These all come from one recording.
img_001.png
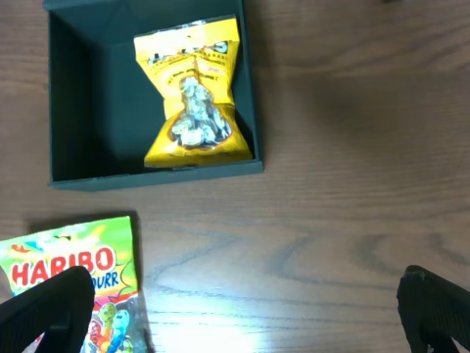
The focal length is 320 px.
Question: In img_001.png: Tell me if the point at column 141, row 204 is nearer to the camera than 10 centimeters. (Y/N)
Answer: N

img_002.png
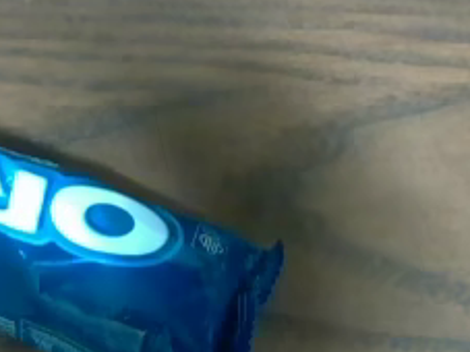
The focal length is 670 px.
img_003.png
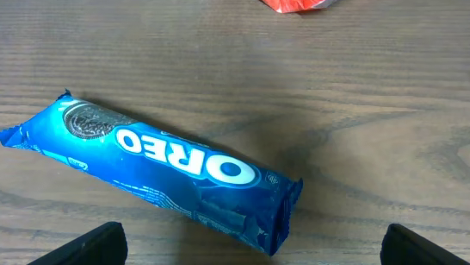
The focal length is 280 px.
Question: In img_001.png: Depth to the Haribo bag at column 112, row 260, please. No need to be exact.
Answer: Estimated at 34 centimeters.

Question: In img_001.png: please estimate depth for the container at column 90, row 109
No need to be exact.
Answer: Maybe 38 centimeters.

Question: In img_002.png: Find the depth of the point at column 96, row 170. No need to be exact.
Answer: It's 20 centimeters away.

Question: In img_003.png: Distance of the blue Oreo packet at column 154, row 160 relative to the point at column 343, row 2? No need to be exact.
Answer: I get 22 centimeters.

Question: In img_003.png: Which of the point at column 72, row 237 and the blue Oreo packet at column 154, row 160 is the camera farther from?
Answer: The point at column 72, row 237 is farther.

